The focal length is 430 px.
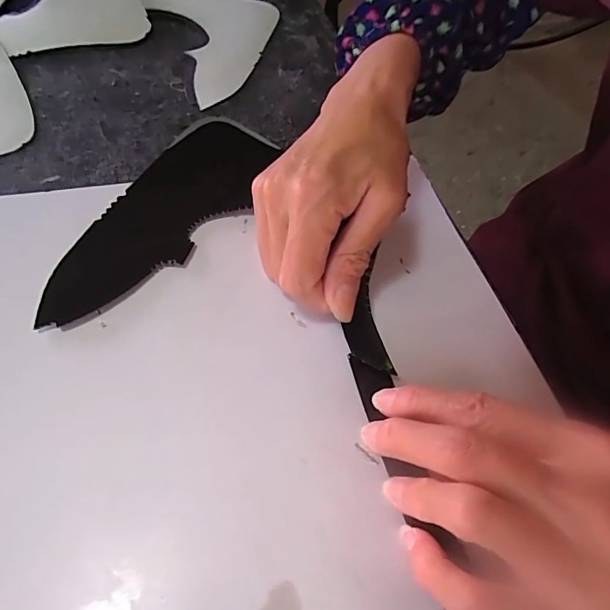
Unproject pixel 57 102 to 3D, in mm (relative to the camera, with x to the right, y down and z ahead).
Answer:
(-194, -159, 320)

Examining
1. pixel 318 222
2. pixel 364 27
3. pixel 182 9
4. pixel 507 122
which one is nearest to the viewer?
pixel 318 222

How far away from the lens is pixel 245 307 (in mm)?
234

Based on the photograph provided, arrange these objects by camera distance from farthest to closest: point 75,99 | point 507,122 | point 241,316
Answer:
point 507,122, point 75,99, point 241,316

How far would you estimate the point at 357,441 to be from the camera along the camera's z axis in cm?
19.7

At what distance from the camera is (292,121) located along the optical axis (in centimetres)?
33.1

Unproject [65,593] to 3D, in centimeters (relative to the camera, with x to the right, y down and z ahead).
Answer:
(-9.0, 10.8, 15.7)

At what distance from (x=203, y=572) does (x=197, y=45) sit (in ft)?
1.316

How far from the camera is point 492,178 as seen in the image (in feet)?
4.919

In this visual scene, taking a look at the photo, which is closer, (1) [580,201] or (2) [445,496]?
(2) [445,496]

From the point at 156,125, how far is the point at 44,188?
9.4cm

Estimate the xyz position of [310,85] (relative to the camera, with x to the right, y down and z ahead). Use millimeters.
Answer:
(4, -187, 363)

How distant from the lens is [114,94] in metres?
0.327

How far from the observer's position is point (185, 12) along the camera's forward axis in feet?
1.347

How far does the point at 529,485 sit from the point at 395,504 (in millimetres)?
55

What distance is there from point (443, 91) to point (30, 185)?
10.91 inches

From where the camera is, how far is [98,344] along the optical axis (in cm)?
21.3

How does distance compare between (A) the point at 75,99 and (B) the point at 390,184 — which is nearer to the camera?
(B) the point at 390,184

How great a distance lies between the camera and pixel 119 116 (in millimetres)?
313

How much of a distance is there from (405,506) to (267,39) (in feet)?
1.331

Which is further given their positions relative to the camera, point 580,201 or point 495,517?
point 580,201

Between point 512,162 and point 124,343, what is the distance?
168.8cm

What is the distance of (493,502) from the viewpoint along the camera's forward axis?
0.139 meters
